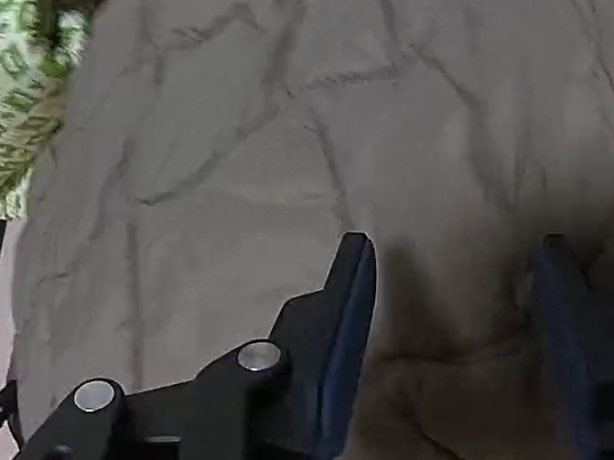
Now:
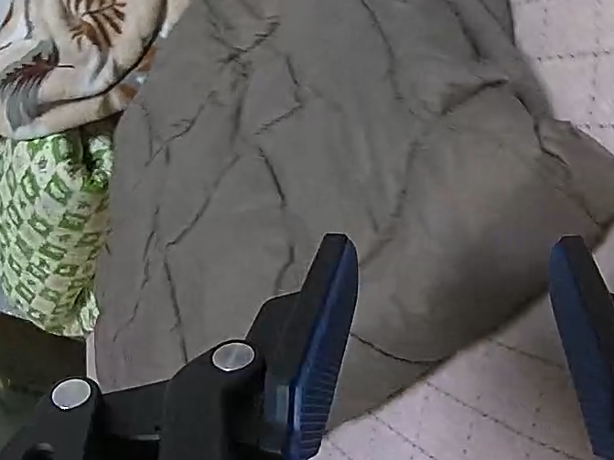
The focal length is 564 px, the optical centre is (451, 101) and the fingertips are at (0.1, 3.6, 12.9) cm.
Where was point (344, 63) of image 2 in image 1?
[487, 26]
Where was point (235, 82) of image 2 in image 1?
[281, 0]
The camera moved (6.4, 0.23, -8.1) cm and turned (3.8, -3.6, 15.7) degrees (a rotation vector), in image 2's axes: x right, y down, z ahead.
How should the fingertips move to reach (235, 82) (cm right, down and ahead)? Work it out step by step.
Same point in image 1: (281, 0)
Lens distortion: too large to triangulate
Depth by eye ~ 32.3 cm
Right of the camera ~ -13.0 cm
Down from the camera ~ -1.1 cm
Offset = (right, down, depth) - fingertips = (-13.0, -1.1, 32.3) - (0.1, 3.6, 12.9) = (-13.1, -4.7, 19.4) cm
Would closing now pinch that exact spot? no
